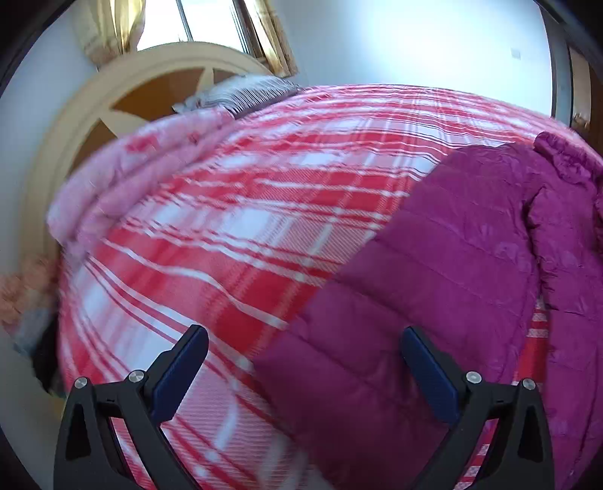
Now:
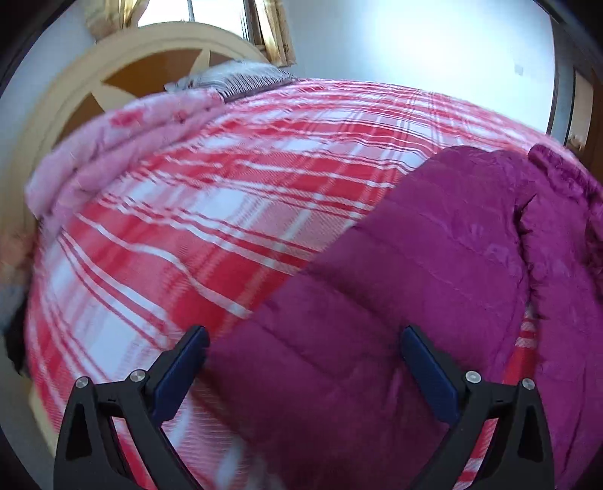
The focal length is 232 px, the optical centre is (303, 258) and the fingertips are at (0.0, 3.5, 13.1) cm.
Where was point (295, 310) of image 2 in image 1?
[326, 319]
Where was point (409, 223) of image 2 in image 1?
[422, 230]
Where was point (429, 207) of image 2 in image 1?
[437, 212]
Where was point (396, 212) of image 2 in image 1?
[410, 221]
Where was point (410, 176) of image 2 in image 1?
[422, 183]
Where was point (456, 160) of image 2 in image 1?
[464, 162]
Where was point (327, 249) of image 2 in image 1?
[350, 260]
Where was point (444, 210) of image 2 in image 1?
[454, 213]
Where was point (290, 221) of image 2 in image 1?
[314, 236]
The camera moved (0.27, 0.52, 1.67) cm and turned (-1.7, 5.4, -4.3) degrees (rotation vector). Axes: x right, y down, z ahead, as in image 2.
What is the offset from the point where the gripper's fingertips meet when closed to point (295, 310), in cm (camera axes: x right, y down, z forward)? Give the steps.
In image 1: (326, 319)
Lens distortion: small
Without the rotation = (326, 319) rotated by (1.7, -5.4, 4.3) degrees = (300, 312)
Shift in x = 300 − 295 = 5 px, too small to triangulate
Depth ≈ 11.7 cm
Right of the camera = (x − centre x) × depth / focal length = (295 − 303) × 11.7 / 232 = -0.4 cm
Down from the camera = (y − centre y) × depth / focal length = (310 − 258) × 11.7 / 232 = 2.6 cm
From the fingertips = (right, down, depth) − fingertips = (-0.4, 2.6, 11.7) − (0.0, 3.5, 13.1) = (-0.4, -0.9, -1.4) cm
Between the fingers? maybe
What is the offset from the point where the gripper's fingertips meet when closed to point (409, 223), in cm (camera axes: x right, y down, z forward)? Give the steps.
In image 1: (422, 230)
Lens distortion: too large to triangulate
Depth ≈ 14.5 cm
Right of the camera ≈ 7.2 cm
Down from the camera ≈ -2.4 cm
From the fingertips = (right, down, depth) − fingertips = (7.2, -2.4, 14.5) − (0.0, 3.5, 13.1) = (7.2, -5.9, 1.4) cm
Between the fingers? no
